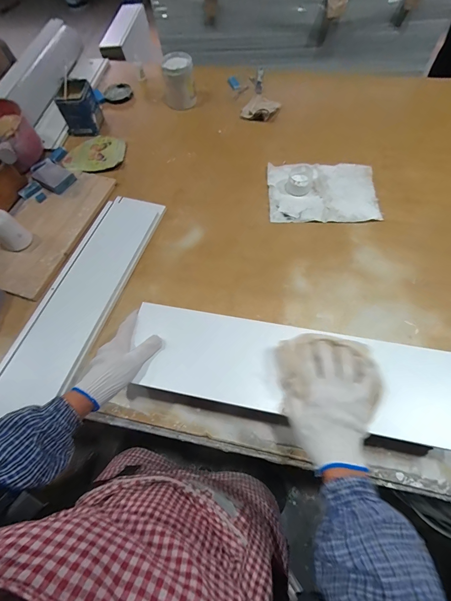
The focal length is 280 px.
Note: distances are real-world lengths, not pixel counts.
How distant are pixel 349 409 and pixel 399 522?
0.126 meters

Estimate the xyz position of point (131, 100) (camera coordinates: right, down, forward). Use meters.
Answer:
(-0.325, -0.691, 0.986)

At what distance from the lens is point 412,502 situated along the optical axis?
76.0 cm

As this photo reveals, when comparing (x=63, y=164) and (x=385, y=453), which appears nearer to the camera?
(x=385, y=453)

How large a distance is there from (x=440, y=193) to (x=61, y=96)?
110.0cm

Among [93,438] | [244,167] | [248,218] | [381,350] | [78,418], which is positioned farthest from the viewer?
[93,438]

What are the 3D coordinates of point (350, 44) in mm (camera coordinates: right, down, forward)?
(568, -1162, 1294)

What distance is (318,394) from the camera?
15.82 inches

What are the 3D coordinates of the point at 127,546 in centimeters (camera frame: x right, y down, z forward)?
(-8.0, 20.0, 23.2)

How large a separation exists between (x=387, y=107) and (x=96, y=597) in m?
1.168

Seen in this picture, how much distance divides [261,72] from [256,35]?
0.531 metres

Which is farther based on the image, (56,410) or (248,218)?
(248,218)

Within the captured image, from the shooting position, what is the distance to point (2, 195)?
767 mm

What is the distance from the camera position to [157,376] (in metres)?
0.470

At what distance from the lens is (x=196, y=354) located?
1.596ft

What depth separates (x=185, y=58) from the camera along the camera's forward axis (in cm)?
86.3

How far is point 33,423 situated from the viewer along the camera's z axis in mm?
364

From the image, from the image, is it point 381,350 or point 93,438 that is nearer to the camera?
point 381,350

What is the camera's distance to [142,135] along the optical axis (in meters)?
0.899

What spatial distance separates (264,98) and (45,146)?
2.356ft

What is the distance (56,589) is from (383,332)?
1.933 ft

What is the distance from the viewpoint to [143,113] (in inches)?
37.37

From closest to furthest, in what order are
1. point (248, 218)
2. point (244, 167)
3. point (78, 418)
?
point (78, 418) → point (248, 218) → point (244, 167)
